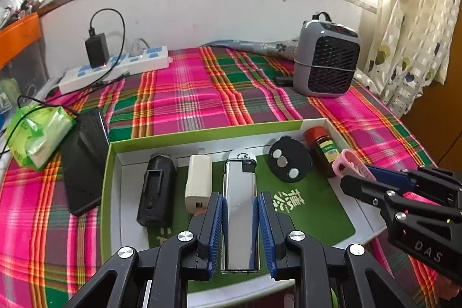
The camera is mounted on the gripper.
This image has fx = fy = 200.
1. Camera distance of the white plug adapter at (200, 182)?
About 0.146 m from the camera.
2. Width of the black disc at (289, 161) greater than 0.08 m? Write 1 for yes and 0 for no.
0
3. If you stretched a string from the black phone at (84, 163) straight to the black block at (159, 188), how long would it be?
Straight line: 0.120 m.
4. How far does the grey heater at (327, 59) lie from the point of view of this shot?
Looks like 0.264 m.
